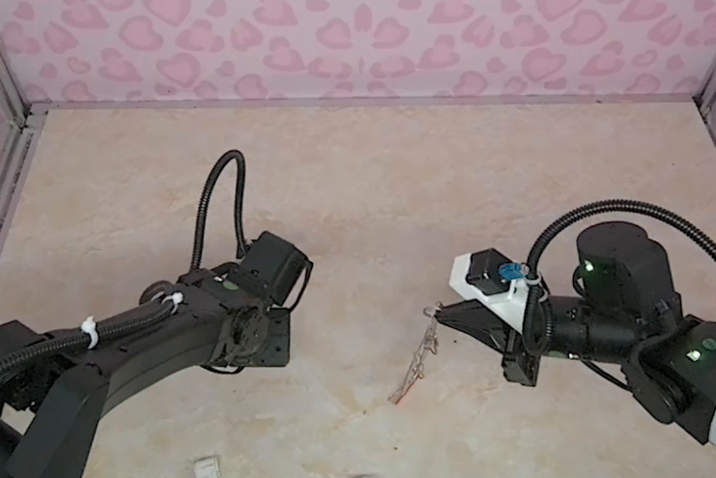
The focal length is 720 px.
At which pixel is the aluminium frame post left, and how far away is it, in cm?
(15, 81), 121.3 cm
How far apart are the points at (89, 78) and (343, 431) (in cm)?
71.4
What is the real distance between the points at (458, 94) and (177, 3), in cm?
49.6
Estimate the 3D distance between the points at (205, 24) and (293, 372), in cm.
55.0
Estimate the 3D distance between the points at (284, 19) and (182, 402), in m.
0.582
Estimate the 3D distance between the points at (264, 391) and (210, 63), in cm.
55.0
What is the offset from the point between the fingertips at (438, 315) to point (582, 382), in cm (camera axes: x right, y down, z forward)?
12.9, 5.2, -5.3
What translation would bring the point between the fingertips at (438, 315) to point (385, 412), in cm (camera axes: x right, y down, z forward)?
-4.2, 15.1, 15.1
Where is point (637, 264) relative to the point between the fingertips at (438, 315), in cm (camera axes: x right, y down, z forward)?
13.0, -7.6, -17.1
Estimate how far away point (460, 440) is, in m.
0.873
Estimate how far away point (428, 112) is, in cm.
121.3
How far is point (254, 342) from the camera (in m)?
0.709
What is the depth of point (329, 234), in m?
1.067
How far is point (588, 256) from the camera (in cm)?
60.1
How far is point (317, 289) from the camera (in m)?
1.007
